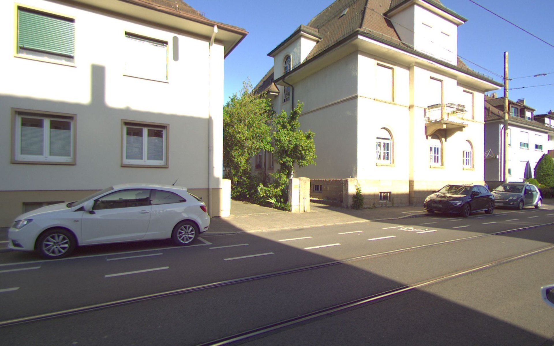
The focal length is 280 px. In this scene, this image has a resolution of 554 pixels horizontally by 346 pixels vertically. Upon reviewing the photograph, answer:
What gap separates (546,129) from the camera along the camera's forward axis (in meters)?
32.4

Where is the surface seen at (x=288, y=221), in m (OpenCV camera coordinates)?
(0.37, 1.67, 10.66)

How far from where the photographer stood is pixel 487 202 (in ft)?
48.0

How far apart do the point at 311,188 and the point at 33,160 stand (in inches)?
538

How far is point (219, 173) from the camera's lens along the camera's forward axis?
36.5ft

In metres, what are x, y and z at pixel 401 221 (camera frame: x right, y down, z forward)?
(4.74, 1.71, 11.01)

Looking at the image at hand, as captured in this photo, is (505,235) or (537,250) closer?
(537,250)

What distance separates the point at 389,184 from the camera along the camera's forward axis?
16.2 metres

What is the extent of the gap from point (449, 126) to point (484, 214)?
686cm

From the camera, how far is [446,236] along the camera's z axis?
7463 millimetres

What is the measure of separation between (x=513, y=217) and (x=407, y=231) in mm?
6671

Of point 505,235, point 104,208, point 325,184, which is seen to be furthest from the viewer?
point 325,184

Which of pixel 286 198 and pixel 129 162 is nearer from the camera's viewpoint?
pixel 129 162

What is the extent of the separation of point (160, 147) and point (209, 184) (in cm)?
215

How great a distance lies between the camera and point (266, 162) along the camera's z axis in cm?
2498

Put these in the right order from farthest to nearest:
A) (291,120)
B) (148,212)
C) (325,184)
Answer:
(325,184)
(291,120)
(148,212)

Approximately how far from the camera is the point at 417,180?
670 inches

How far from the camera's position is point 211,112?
10917 mm

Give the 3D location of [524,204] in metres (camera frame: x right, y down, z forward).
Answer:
(15.82, 1.85, 18.31)

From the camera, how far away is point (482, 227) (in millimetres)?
8903

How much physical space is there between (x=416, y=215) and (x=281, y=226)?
264 inches

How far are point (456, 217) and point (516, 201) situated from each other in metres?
7.73

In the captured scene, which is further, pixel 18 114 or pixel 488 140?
pixel 488 140
